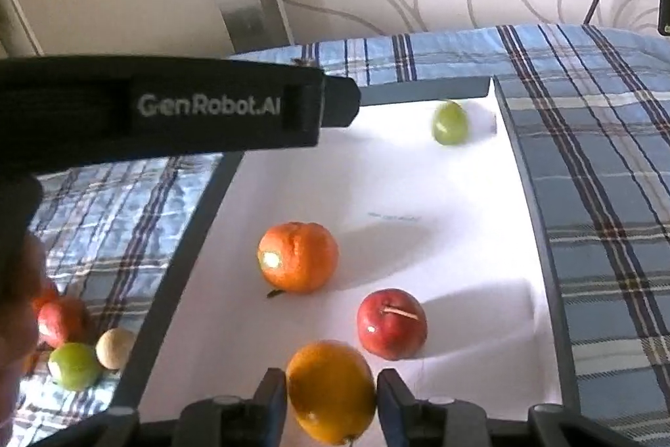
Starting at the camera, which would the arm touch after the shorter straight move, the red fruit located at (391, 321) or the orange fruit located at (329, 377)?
the orange fruit
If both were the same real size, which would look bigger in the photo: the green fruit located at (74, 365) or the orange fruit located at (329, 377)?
the orange fruit
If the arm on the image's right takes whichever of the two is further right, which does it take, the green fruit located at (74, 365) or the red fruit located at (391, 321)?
the red fruit
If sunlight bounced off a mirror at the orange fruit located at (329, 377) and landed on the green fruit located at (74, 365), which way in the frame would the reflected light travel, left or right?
left
